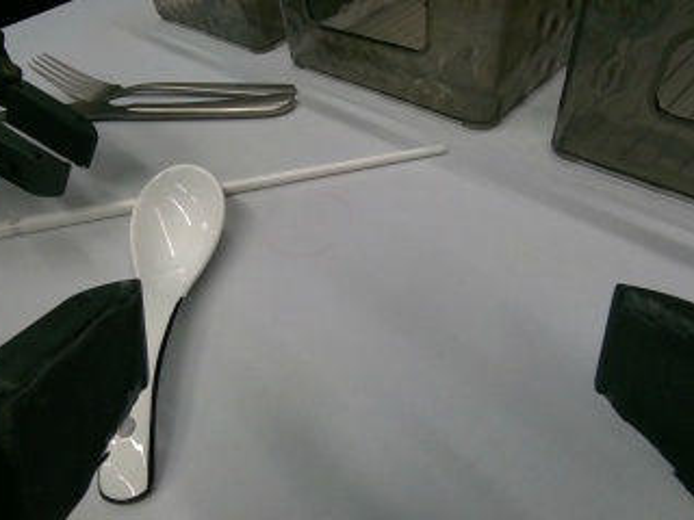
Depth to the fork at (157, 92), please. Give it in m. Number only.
0.308
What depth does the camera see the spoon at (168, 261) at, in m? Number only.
0.190
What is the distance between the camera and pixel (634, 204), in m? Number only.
0.187
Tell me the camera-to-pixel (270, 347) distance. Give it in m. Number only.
0.166
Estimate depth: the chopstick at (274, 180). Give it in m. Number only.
0.228
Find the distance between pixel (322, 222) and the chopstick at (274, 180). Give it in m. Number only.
0.040
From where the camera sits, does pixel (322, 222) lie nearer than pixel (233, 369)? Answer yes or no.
No
